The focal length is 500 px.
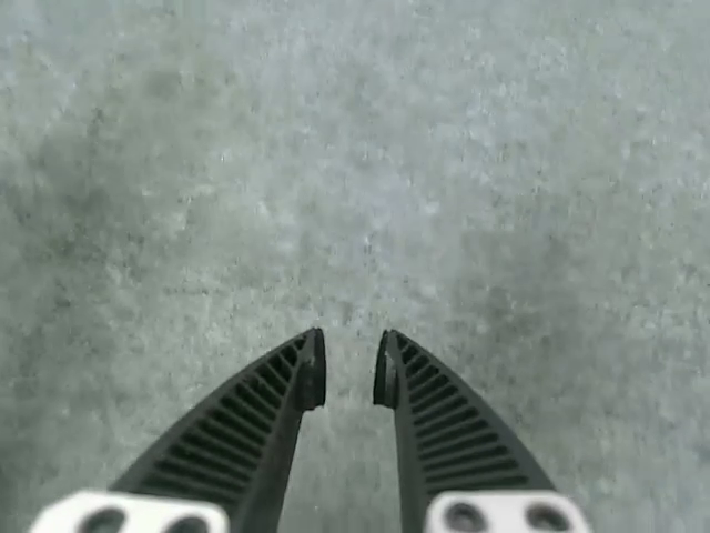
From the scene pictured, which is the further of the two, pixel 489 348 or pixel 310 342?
pixel 489 348

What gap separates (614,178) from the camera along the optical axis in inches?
13.86

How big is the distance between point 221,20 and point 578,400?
0.344 meters

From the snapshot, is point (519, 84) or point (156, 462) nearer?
point (156, 462)

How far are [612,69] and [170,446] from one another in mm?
398

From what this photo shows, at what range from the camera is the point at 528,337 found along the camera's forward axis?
324mm

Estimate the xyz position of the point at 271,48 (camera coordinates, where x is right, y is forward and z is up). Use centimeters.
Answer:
(-5.5, 34.7, 14.7)

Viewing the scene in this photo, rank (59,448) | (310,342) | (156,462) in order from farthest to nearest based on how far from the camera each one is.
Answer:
(59,448), (310,342), (156,462)

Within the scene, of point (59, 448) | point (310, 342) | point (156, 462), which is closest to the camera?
point (156, 462)

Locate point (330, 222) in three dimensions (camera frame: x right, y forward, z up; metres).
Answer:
(-0.013, 0.326, 0.026)

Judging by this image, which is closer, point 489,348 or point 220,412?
point 220,412

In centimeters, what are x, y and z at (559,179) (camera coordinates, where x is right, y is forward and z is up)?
(14.3, 34.8, 5.7)

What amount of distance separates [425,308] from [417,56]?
17.8 cm

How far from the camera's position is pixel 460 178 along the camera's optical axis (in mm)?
342

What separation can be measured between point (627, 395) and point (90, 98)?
394mm

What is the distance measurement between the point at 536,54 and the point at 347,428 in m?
0.289

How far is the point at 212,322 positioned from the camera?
0.308 metres

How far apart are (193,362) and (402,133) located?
0.656 ft

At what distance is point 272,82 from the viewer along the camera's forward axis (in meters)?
0.342

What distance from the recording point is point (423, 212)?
1.096ft

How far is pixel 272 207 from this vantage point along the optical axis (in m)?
0.325

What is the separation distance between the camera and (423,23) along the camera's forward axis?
362mm

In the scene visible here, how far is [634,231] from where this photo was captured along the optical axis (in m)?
0.345
